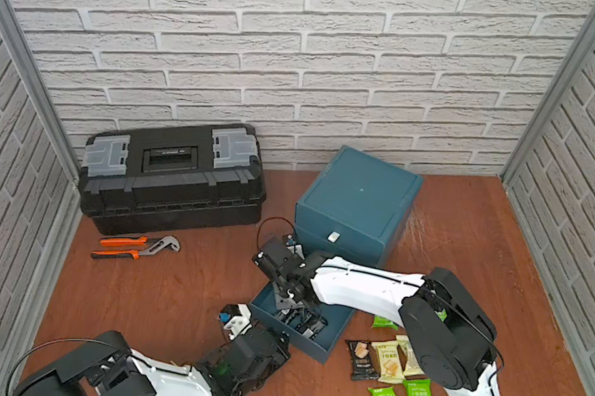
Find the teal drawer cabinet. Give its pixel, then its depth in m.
(358, 204), 0.878 m
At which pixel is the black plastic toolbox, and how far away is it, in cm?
(161, 178), 98.7 cm
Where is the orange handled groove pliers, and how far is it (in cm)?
(143, 245), 107.3 cm
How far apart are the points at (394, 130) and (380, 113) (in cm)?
6.6
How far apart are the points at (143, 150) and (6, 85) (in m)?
0.304
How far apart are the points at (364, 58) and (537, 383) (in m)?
0.760
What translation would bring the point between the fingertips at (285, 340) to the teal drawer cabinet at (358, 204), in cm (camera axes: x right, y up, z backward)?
14.0, 27.1, 2.5
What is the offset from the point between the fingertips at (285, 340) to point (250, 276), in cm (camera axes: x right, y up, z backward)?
-7.7, 11.2, -13.3
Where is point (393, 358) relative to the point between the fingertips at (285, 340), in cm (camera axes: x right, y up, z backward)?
21.3, -3.4, 0.4
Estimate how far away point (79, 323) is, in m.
0.957
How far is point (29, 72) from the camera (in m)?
1.003
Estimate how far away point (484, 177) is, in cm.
124.5
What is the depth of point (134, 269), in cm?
104.5
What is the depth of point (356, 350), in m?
0.908
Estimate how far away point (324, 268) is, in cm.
70.9
